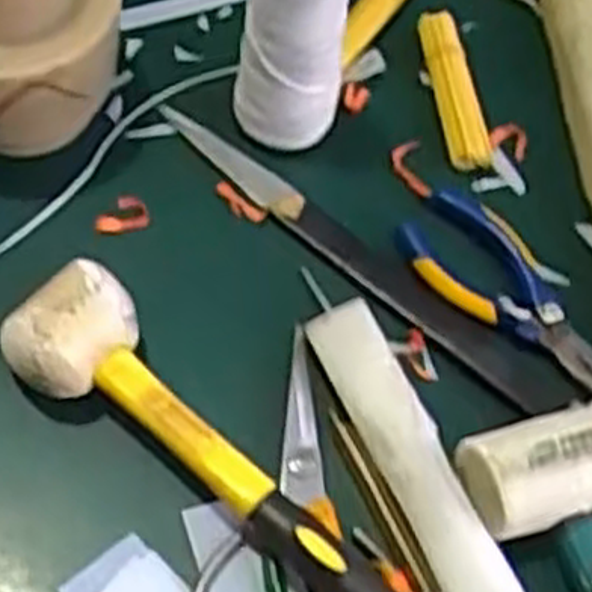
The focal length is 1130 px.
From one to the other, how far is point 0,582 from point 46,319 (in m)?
0.12

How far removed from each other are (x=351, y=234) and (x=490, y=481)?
0.536ft

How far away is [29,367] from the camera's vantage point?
51.4cm

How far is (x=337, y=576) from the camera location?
48.1 cm

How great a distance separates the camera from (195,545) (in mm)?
515

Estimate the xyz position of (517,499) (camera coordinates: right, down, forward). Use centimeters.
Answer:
(9.5, 8.8, 49.9)

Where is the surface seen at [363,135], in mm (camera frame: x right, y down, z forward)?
(36, -89, 640)

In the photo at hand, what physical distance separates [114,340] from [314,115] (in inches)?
6.51

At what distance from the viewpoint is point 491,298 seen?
0.58 m

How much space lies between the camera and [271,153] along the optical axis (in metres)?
0.62

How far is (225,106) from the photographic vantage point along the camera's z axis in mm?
645

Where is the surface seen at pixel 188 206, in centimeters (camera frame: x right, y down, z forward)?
(-5.9, -4.8, 61.1)

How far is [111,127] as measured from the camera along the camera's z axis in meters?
0.63

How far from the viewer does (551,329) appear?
58.4 centimetres

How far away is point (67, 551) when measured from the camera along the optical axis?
50.8 centimetres
